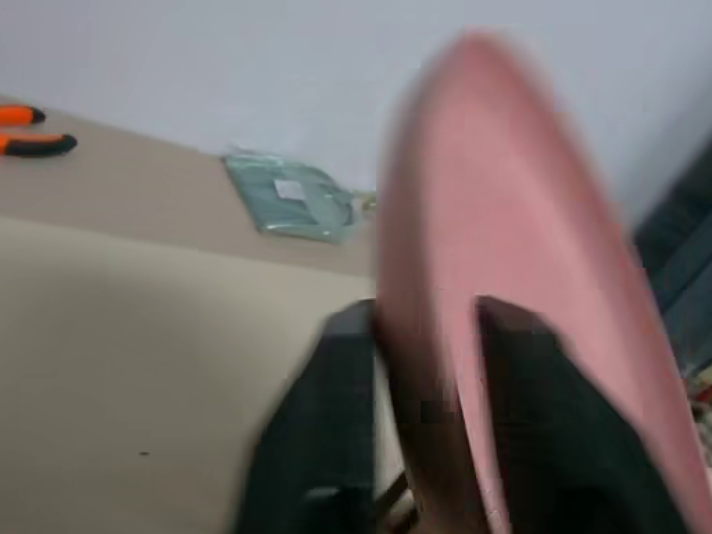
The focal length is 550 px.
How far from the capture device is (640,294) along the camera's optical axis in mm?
230

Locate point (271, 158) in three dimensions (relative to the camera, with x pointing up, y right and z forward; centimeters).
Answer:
(12.5, -9.7, 64.1)

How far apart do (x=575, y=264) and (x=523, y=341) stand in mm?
159

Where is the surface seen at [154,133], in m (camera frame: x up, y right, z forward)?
(0.140, -0.211, 0.582)

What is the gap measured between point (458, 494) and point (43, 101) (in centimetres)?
56.6

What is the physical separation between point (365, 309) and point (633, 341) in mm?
174

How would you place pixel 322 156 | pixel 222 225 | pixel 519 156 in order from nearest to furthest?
pixel 519 156 < pixel 222 225 < pixel 322 156

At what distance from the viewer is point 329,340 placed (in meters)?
0.079

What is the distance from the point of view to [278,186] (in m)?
0.600

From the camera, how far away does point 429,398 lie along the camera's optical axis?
80 millimetres

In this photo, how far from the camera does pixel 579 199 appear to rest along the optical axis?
0.721 feet

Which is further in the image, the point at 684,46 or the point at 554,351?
the point at 684,46

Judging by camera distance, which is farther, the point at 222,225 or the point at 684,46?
the point at 684,46

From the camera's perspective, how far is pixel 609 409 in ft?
0.222

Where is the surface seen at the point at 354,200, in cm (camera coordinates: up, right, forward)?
(8.2, -0.1, 67.9)

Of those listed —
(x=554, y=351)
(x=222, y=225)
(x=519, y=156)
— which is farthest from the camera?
(x=222, y=225)

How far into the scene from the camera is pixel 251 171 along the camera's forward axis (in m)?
0.606

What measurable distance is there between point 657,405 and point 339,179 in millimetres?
564

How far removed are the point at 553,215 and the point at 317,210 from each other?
0.399m

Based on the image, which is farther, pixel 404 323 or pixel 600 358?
pixel 600 358

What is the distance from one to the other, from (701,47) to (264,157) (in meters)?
0.719

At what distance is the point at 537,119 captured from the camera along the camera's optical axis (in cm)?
20.5

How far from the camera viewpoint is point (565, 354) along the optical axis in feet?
0.245
